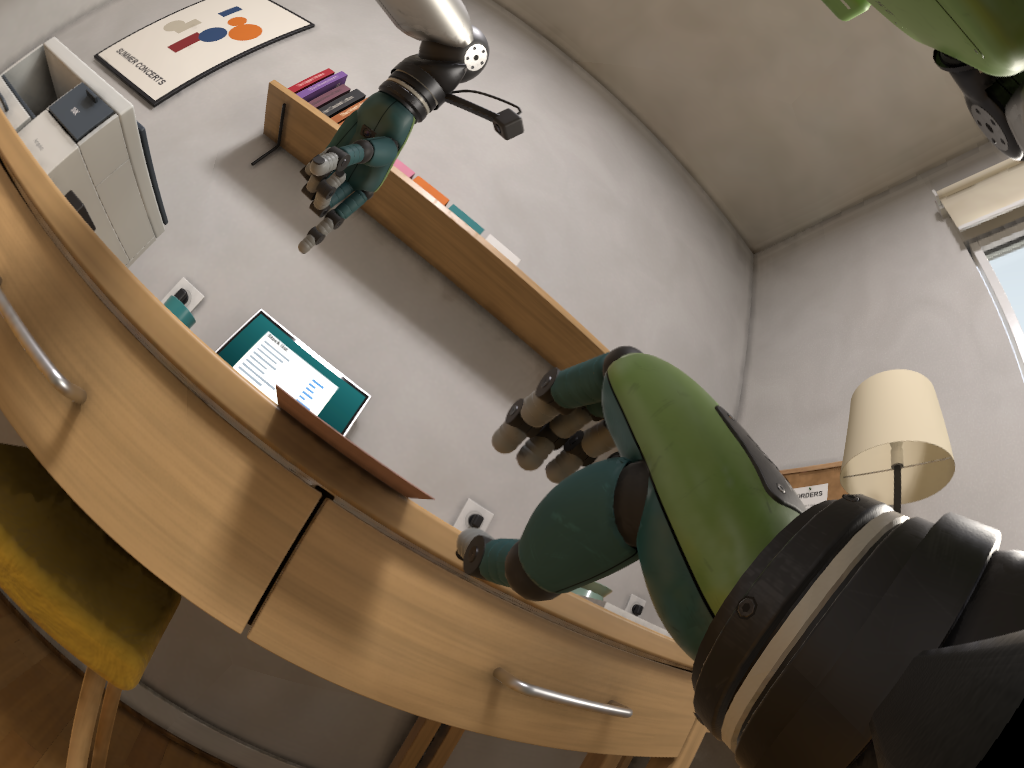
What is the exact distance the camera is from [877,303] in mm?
1307

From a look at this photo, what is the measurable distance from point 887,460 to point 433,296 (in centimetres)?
142.1

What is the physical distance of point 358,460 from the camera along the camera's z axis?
0.779 feet

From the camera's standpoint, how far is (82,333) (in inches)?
6.65

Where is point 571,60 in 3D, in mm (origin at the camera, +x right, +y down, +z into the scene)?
(345, -1875, 1872)

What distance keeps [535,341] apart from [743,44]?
1977 millimetres

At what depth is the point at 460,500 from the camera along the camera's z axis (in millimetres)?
986

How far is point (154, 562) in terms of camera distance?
0.559ft

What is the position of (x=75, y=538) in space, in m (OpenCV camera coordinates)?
(-0.530, 0.188, 0.273)

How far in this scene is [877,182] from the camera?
1502 mm

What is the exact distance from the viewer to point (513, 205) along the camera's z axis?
4.307ft

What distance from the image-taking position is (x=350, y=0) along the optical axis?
1.18 m

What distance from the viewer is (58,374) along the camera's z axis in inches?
5.38

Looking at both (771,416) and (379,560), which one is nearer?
(379,560)

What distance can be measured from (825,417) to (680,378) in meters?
1.68

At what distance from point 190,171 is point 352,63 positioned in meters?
0.74

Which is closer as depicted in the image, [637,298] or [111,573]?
[111,573]

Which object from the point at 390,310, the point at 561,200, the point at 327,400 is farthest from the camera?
the point at 561,200

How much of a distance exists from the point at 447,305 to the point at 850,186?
238.7 cm

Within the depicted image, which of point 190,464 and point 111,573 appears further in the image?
point 111,573

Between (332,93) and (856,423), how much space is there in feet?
5.49

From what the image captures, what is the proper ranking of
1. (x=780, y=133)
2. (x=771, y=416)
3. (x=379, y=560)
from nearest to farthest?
(x=379, y=560) < (x=771, y=416) < (x=780, y=133)

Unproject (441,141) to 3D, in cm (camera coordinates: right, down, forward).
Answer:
(-23.9, -82.3, 122.6)
